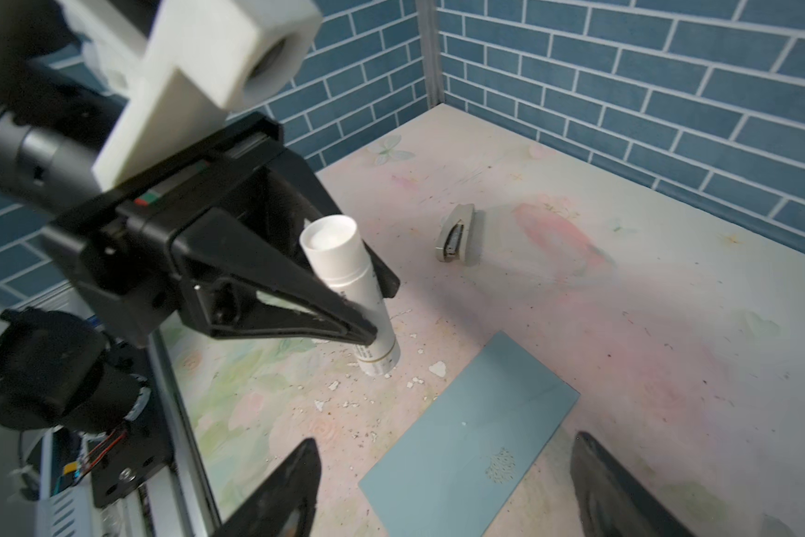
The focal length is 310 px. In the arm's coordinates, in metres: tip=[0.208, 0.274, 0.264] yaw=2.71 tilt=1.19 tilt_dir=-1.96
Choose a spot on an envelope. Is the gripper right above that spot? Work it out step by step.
Envelope: at (490, 414)
Where the gripper would land: (468, 529)
Offset right in the image ≈ 0.029 m
Offset up in the image ≈ 0.092 m
Image right, in the arm's axes = (cos(yaw), sin(yaw)) = (cos(2.71), sin(2.71)) = (-0.908, 0.418)
Image up, in the arm's axes = (-sin(yaw), cos(yaw)) = (-0.418, -0.908)
Move = offset right × image right + offset up × image up = 0.029 × (-0.908, 0.418) + 0.092 × (-0.418, -0.908) = (-0.065, -0.071) m
New position = tip + move = (0.208, 0.274) + (-0.065, -0.071) = (0.143, 0.203) m
Length of the move = √((-0.065)² + (-0.071)²) = 0.096 m
Lined up (within 0.02 m)? 0.096 ≥ 0.02, so no
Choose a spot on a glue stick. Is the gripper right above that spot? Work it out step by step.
Glue stick: at (342, 264)
Where the gripper would land: (468, 529)
Offset right in the image ≈ -0.034 m
Offset up in the image ≈ 0.054 m
Image right, in the arm's axes = (cos(yaw), sin(yaw)) = (cos(2.71), sin(2.71)) = (-0.908, 0.418)
Image up, in the arm's axes = (-sin(yaw), cos(yaw)) = (-0.418, -0.908)
Move = offset right × image right + offset up × image up = -0.034 × (-0.908, 0.418) + 0.054 × (-0.418, -0.908) = (0.008, -0.063) m
New position = tip + move = (0.208, 0.274) + (0.008, -0.063) = (0.216, 0.211) m
Length of the move = √(0.008² + (-0.063)²) = 0.064 m
Lined up (within 0.02 m)? 0.064 ≥ 0.02, so no
